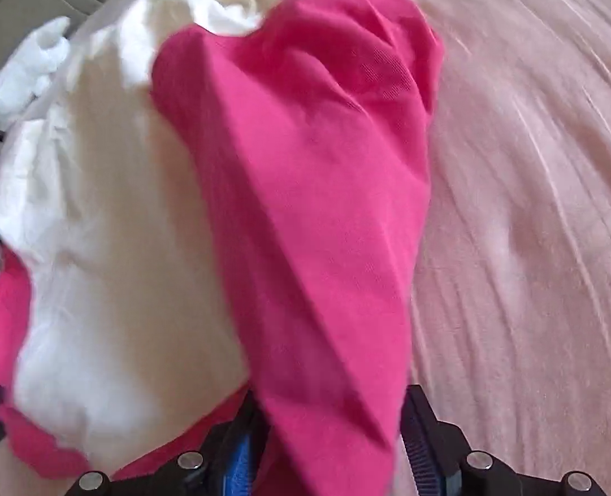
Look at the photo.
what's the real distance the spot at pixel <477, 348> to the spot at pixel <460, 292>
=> 23mm
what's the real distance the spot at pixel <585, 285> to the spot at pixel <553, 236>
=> 25mm
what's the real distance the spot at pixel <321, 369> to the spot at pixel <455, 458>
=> 42mm
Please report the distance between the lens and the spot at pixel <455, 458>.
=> 66mm
